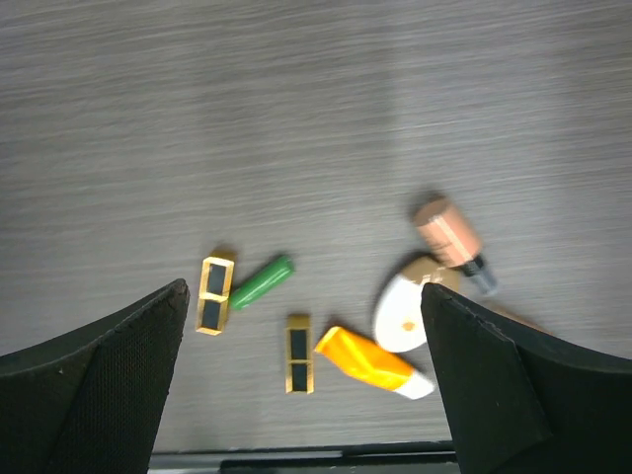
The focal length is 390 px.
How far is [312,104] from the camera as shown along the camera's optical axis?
315mm

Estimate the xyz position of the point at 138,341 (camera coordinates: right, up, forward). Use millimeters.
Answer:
(-49, -28, 105)

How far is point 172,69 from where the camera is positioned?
0.32 metres

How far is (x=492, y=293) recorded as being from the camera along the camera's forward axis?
33.7 centimetres

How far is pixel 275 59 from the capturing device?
0.31 metres

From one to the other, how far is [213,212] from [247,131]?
7.7 centimetres

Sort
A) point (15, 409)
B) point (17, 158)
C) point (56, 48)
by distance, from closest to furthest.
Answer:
1. point (15, 409)
2. point (56, 48)
3. point (17, 158)

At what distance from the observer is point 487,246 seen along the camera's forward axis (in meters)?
0.34

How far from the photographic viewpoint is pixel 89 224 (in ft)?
1.18

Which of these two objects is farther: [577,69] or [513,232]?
[513,232]

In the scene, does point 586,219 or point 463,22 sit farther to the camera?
point 586,219

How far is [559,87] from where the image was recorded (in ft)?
0.98

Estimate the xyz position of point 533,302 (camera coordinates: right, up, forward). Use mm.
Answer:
(203, -59, 360)

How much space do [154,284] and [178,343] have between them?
0.838 ft

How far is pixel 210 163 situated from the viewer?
0.33 m

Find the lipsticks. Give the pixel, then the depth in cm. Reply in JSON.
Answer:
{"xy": [215, 295], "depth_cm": 34.6}

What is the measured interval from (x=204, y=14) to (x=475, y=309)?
1.012ft

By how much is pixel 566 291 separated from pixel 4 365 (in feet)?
1.33
